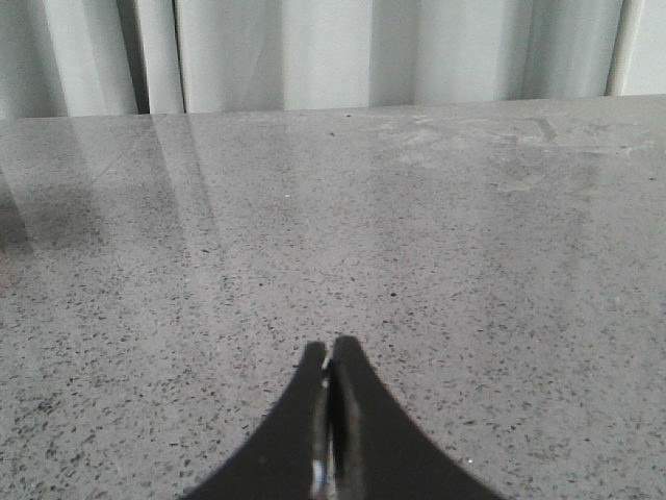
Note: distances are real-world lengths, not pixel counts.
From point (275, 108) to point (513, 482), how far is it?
0.554 metres

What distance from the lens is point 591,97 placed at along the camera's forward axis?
2.113ft

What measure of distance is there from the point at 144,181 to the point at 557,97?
1.680 feet

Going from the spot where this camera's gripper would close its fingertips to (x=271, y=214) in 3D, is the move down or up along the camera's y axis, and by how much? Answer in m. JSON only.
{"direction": "up", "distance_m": 0.049}

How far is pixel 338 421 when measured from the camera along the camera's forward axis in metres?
0.092

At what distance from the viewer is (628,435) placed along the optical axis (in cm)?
19.0

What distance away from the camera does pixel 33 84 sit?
65.9cm

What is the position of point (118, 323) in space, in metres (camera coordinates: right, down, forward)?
(-0.108, 0.044, 0.263)

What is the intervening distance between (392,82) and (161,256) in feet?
1.376

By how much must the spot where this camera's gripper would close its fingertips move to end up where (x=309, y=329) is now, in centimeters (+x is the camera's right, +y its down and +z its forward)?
(-1.3, 1.3, 13.6)

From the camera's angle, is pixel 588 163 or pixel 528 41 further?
pixel 528 41

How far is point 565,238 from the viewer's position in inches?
12.82

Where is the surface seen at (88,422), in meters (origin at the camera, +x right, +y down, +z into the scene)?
(-0.096, 0.073, 0.206)

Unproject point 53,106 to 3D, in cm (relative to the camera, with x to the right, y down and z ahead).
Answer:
(-36.3, -17.2, 68.0)

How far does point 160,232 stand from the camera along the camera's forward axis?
1.162 ft

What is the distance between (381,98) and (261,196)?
30.6 centimetres

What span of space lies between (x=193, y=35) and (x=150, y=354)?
0.466 meters

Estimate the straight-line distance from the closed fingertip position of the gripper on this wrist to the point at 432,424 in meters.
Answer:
0.098

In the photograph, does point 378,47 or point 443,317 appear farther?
point 378,47

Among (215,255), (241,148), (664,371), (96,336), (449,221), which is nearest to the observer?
(664,371)

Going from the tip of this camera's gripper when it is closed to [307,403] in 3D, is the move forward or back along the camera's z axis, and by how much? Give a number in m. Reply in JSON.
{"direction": "back", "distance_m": 0.032}

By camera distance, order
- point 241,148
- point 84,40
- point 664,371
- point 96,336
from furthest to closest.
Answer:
point 84,40 → point 241,148 → point 96,336 → point 664,371

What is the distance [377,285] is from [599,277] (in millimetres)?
122

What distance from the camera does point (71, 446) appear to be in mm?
196

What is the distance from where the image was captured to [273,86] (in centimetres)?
64.0

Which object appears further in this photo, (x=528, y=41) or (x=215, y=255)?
(x=528, y=41)

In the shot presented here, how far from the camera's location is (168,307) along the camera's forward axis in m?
0.274
